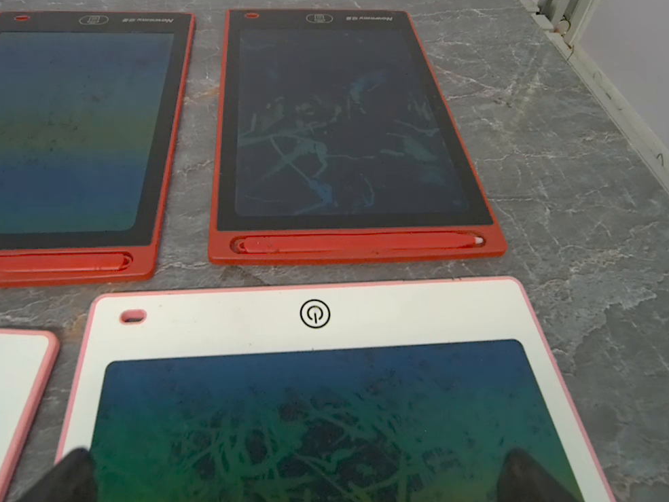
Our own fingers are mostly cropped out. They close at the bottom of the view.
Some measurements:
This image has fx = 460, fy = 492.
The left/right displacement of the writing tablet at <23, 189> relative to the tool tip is fourteen centimetres left.
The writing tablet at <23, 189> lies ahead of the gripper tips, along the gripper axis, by fifteen centimetres.
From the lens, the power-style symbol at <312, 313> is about twenty centimetres away.
